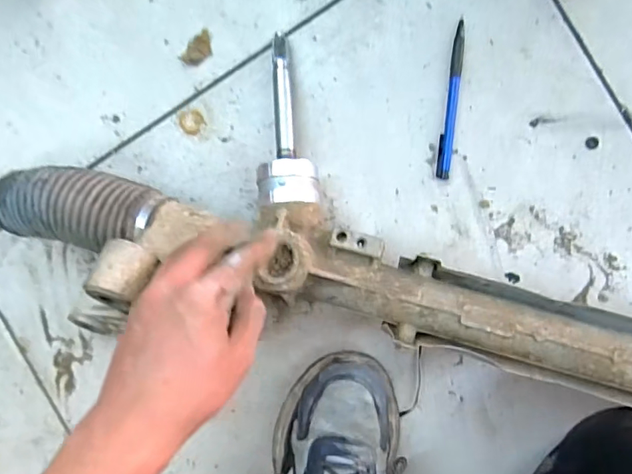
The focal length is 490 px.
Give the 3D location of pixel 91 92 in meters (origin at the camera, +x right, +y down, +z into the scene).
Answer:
(-0.219, -0.140, 0.500)

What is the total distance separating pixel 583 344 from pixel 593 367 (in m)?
0.019

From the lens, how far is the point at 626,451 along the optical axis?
30.6 centimetres

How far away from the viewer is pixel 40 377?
1.662 ft

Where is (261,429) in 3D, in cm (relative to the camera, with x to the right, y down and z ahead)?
(-5.3, 18.8, 47.0)

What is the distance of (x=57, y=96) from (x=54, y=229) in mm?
170

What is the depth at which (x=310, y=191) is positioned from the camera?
0.416 meters

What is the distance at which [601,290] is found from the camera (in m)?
0.411

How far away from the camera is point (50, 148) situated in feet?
1.669

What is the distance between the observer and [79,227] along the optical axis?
40.7 cm

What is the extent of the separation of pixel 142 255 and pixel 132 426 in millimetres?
115

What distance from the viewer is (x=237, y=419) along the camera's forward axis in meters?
0.476

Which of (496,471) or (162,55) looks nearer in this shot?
(496,471)

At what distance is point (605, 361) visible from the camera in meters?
0.338

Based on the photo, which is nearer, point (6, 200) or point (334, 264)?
point (334, 264)

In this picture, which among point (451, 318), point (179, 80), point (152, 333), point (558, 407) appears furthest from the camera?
point (179, 80)

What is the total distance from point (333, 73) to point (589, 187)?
0.248 m

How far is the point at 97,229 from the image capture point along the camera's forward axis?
0.403 meters

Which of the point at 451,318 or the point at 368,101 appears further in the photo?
the point at 368,101

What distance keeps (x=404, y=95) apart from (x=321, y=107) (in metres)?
0.076

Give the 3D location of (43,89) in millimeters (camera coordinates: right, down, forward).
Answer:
(-269, -146, 510)

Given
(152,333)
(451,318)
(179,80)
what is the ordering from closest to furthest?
(152,333), (451,318), (179,80)

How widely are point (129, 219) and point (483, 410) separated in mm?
349
